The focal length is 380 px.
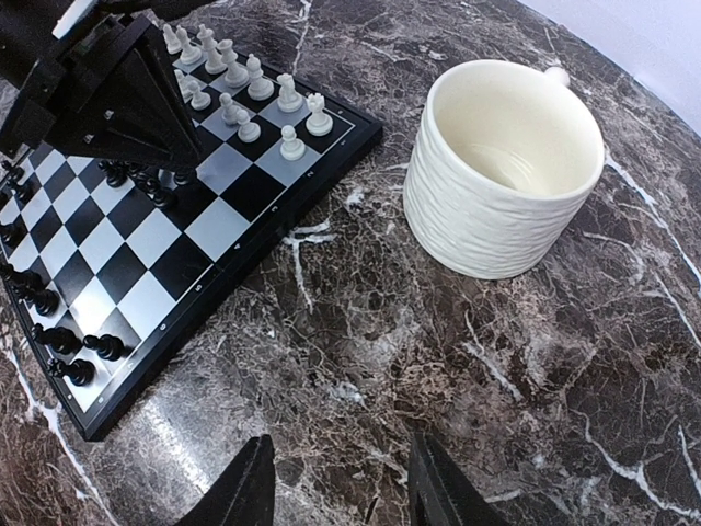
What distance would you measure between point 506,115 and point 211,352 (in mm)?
218

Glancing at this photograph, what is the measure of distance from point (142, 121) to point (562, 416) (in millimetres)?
274

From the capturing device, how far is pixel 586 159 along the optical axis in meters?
0.154

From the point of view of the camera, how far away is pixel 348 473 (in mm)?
180

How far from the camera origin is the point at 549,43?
0.962 feet

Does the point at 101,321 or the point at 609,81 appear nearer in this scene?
the point at 101,321

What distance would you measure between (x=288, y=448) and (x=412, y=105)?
24.9 centimetres

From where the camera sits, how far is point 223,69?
10.72 inches

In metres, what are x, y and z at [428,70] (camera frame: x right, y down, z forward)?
(0.074, -0.162, 0.281)

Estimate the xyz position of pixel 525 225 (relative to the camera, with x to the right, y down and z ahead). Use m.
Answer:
(0.082, -0.017, 0.154)

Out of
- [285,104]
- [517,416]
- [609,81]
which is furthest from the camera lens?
[609,81]

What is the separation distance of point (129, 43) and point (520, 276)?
0.248m

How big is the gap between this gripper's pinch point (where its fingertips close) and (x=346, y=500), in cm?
11.1

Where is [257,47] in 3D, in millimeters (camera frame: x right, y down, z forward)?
(-78, -203, 308)

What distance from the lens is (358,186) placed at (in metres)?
0.242

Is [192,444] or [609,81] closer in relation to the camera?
[192,444]

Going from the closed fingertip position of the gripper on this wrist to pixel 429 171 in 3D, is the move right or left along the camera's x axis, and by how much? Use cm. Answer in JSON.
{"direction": "right", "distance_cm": 4.1}

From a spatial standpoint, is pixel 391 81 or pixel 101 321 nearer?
pixel 101 321

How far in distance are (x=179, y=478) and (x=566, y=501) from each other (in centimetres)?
22.8

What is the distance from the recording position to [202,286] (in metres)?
0.208

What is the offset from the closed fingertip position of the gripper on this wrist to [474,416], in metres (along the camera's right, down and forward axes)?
(0.073, 0.032, 0.092)

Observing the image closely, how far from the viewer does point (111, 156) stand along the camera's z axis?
16.5cm

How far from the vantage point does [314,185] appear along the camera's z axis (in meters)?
0.227

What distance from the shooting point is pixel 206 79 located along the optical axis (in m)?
0.272

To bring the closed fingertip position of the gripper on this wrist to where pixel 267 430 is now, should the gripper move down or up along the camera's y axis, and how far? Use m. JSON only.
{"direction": "down", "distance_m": 0.040}

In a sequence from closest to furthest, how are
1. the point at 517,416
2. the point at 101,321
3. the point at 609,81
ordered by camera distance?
the point at 517,416 → the point at 101,321 → the point at 609,81

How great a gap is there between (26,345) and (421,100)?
0.365m
